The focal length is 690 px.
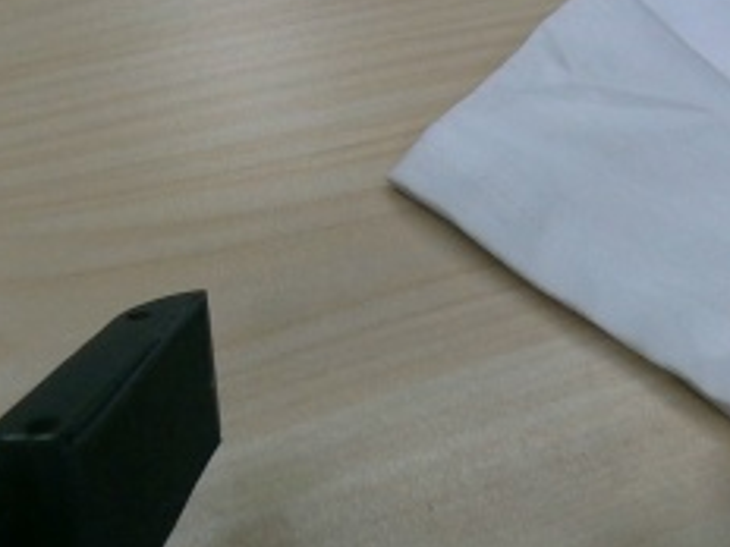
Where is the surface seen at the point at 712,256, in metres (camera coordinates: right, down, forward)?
(0.076, -0.004, 0.143)

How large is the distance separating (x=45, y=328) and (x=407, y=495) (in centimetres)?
7.8

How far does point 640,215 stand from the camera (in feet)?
0.491

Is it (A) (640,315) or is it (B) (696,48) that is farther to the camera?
(B) (696,48)

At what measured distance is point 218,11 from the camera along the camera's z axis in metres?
0.196

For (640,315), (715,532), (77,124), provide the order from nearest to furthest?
(715,532) < (640,315) < (77,124)

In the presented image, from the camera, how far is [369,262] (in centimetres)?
14.5

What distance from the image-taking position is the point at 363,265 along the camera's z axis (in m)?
0.145

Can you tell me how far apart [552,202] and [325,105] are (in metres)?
0.062

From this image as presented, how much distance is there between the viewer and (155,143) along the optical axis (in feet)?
0.548

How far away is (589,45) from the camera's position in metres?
0.184

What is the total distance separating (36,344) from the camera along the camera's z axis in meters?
0.137

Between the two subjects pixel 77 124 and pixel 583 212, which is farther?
pixel 77 124

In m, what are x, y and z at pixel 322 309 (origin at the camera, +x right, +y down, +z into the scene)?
(-0.008, 0.007, 0.139)

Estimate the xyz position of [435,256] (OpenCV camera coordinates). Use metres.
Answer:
(0.015, -0.004, 0.146)

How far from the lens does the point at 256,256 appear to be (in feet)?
0.482

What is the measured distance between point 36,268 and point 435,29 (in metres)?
0.118

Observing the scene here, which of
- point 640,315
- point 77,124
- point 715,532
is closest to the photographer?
point 715,532

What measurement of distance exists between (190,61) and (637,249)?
0.123 metres

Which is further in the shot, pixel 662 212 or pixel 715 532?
pixel 662 212

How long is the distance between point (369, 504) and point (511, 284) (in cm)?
5.4

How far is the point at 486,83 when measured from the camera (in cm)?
17.5

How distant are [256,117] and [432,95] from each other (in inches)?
1.75
